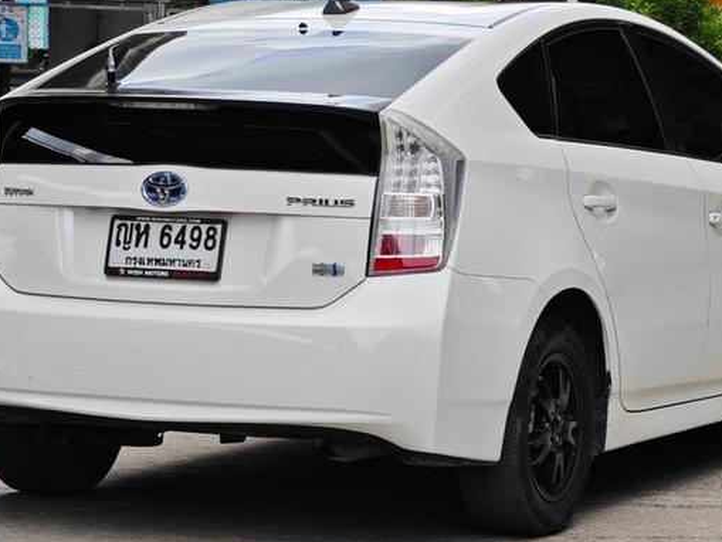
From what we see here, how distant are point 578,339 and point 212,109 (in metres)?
1.22

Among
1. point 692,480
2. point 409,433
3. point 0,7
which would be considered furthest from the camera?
point 0,7

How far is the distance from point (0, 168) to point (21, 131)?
0.12 m

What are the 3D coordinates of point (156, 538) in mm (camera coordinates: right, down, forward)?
(-552, 723, 6074)

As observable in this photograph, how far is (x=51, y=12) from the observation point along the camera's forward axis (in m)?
38.0

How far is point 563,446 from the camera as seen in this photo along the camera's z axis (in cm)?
623

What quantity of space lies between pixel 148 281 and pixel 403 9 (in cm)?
138

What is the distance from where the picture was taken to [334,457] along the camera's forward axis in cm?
581

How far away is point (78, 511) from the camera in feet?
21.3

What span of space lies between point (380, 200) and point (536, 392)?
755mm

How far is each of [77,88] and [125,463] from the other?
1718 millimetres

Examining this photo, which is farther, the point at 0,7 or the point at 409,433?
the point at 0,7

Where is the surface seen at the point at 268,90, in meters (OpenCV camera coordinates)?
(-0.25, -0.48, 5.95)

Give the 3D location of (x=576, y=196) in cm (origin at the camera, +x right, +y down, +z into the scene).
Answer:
(60, -21, 624)

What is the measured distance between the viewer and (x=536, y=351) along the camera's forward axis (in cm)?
600

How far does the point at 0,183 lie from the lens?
6146 millimetres

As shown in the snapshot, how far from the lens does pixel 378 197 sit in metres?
5.70

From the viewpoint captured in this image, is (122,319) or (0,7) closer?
(122,319)

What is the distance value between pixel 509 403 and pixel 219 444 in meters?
2.24

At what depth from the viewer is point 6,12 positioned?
34084mm

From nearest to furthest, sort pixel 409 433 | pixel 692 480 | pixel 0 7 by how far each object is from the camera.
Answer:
1. pixel 409 433
2. pixel 692 480
3. pixel 0 7

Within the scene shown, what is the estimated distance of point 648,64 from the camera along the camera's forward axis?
7.03m

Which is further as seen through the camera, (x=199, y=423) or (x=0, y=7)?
(x=0, y=7)
